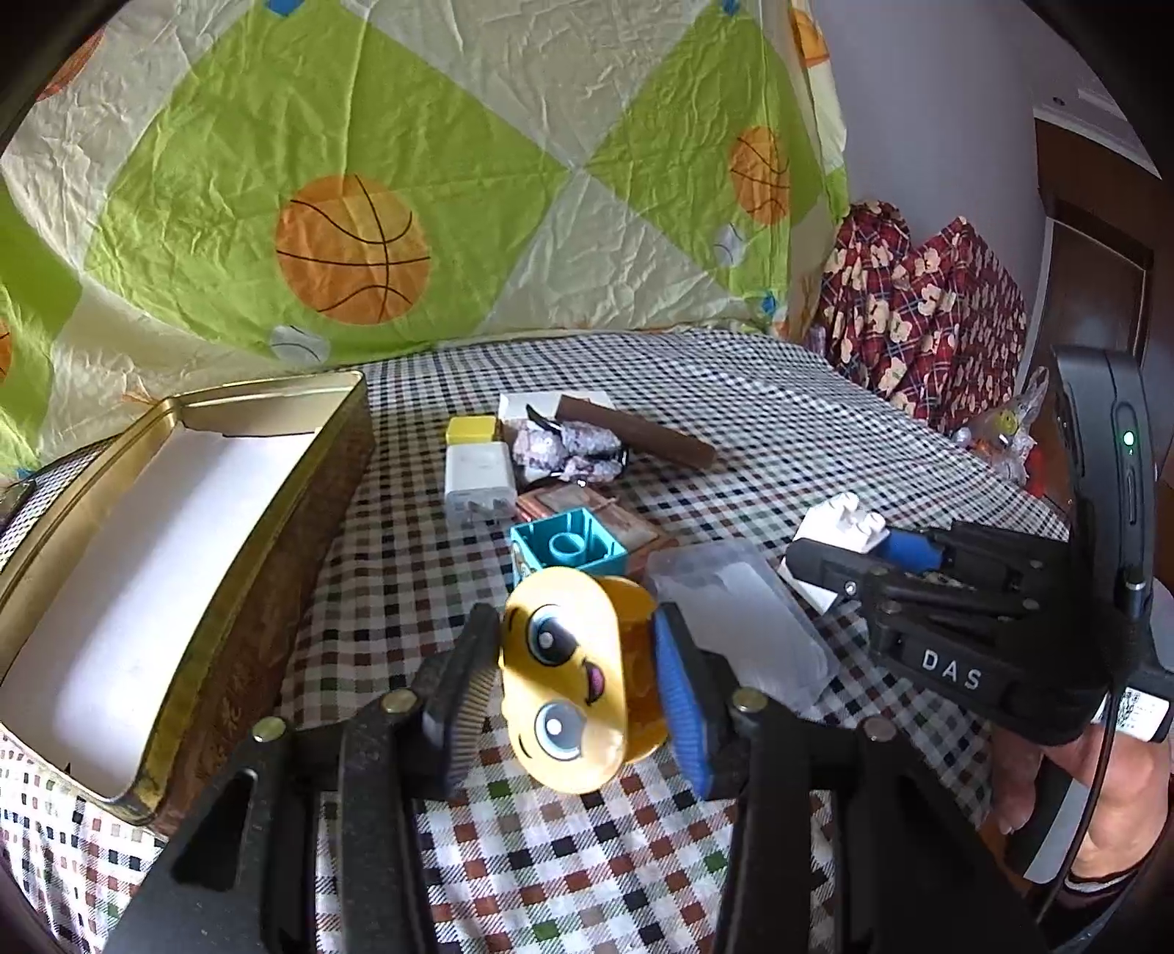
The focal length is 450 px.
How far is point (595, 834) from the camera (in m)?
0.108
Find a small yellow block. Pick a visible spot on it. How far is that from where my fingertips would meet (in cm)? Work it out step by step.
Where the fingertips would meet: at (573, 618), depth ~ 13.1 cm
Small yellow block: at (478, 428), depth ~ 26.7 cm
Forward = object depth - fingertip depth = 26.7 - 13.1 = 13.6 cm
Right of the fingertips ~ -5.8 cm
Down from the fingertips ~ -7.9 cm
Distance = sqrt(forward**2 + right**2 + down**2) = sqrt(13.6**2 + (-5.8)**2 + (-7.9)**2) = 16.8 cm
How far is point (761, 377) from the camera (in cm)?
47.2
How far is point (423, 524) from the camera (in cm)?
22.5
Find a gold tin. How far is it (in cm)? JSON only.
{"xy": [226, 684], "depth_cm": 10.3}
